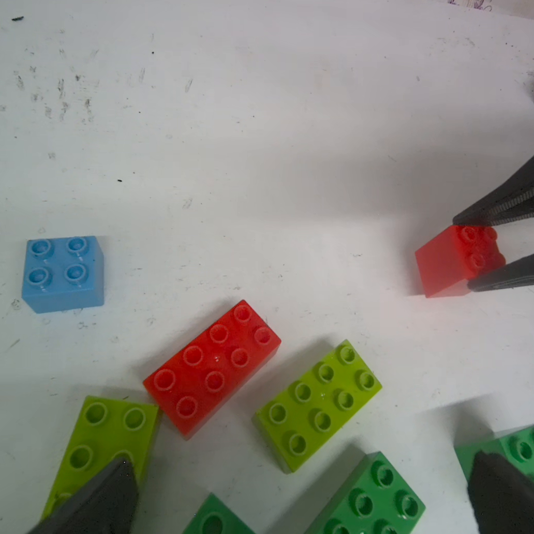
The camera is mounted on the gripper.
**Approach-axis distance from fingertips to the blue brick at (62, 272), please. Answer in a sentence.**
The forward offset of the blue brick at (62, 272) from the gripper's fingertips along the tool axis is 9.6 cm.

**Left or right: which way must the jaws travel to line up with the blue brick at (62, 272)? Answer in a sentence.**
To grasp the blue brick at (62, 272), the jaws have to slide left.

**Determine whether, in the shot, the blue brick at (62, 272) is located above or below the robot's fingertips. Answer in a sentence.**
In the shot, the blue brick at (62, 272) is above the robot's fingertips.

